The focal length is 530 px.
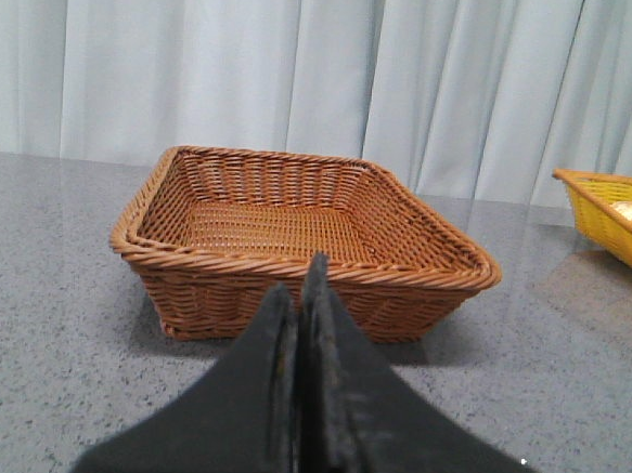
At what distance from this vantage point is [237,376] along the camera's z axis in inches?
3.19

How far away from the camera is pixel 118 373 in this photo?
0.295m

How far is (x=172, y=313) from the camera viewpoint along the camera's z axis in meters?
0.321

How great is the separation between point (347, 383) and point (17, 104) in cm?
78.1

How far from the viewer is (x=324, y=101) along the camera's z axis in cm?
75.7

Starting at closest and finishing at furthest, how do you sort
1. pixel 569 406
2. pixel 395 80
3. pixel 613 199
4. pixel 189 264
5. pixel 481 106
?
pixel 189 264 → pixel 569 406 → pixel 613 199 → pixel 395 80 → pixel 481 106

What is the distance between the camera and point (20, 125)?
2.365 feet

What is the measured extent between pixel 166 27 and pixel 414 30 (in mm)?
340

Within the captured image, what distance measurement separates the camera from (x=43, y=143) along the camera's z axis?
2.413 ft

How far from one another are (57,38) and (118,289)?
0.468 m

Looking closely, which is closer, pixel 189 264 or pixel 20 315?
pixel 189 264

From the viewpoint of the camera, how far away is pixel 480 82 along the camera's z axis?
78.8 centimetres

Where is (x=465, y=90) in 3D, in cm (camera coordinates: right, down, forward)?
(22.1, -21.7, 78.3)

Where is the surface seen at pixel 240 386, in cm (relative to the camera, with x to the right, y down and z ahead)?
(-1.1, 2.1, 7.7)

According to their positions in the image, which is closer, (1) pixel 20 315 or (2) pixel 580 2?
(1) pixel 20 315

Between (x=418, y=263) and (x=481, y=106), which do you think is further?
(x=481, y=106)

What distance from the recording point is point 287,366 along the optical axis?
0.314 ft

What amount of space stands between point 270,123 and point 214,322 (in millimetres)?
484

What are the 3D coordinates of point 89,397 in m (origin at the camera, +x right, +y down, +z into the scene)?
(-0.114, 0.081, 0.273)

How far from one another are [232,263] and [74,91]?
55.5 cm

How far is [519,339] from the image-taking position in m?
0.398

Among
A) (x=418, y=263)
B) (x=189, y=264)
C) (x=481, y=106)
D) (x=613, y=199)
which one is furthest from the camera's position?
(x=481, y=106)

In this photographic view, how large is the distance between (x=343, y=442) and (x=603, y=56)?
89.2cm
